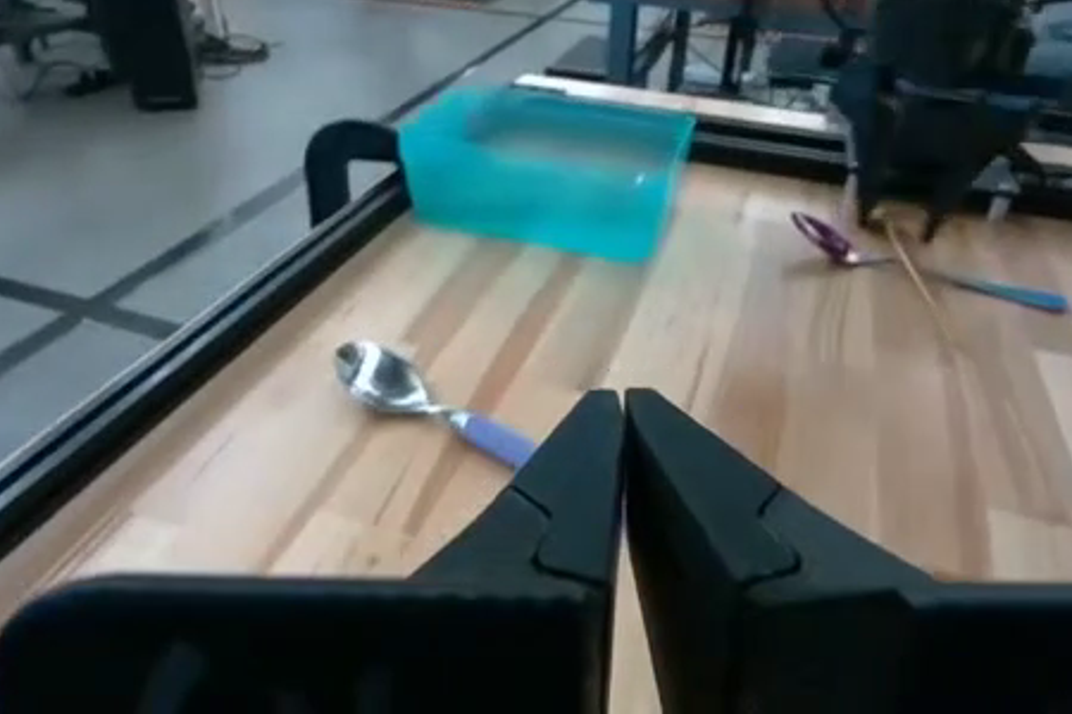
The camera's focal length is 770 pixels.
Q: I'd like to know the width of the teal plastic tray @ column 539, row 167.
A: 7 inches
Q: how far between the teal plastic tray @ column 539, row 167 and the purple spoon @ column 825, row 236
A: 8 inches
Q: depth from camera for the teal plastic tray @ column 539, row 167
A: 19 inches
